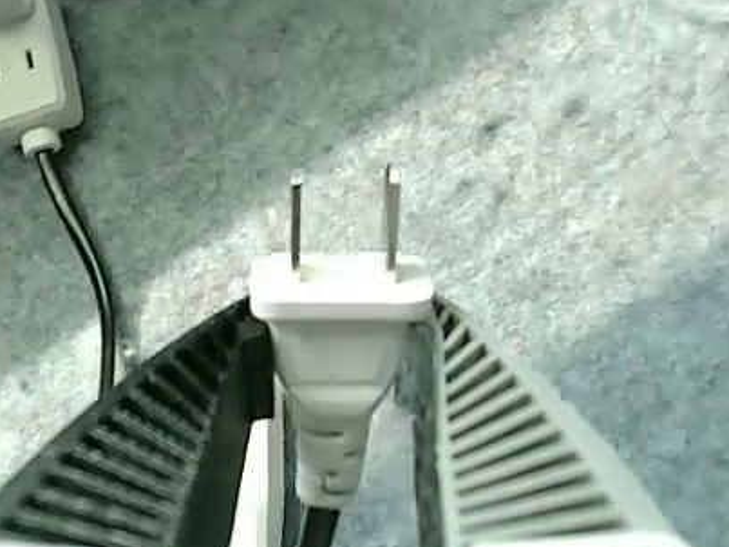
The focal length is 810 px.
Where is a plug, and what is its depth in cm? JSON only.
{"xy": [339, 314], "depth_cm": 11.6}
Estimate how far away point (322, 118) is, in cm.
26.4
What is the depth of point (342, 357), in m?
0.120
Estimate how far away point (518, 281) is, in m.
0.243
